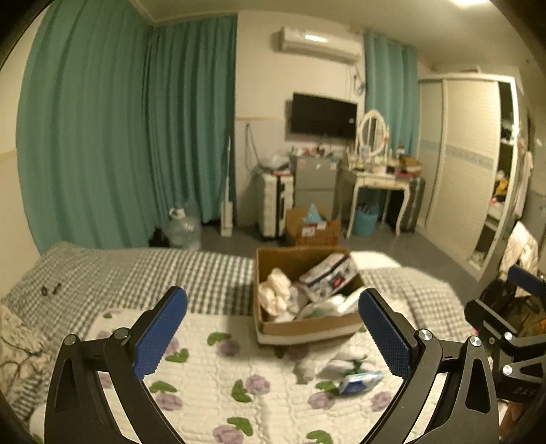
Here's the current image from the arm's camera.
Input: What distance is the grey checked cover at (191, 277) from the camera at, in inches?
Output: Estimated at 19.8 in.
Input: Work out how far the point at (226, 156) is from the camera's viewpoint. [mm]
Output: Its depth is about 2011 mm.
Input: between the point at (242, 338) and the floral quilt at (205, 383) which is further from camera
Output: the point at (242, 338)
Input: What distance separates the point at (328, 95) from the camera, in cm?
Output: Approximately 180.7 cm.
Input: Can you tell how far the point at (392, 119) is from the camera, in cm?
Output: About 192.8 cm.
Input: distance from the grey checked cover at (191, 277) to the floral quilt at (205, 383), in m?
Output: Approximately 0.278 m.
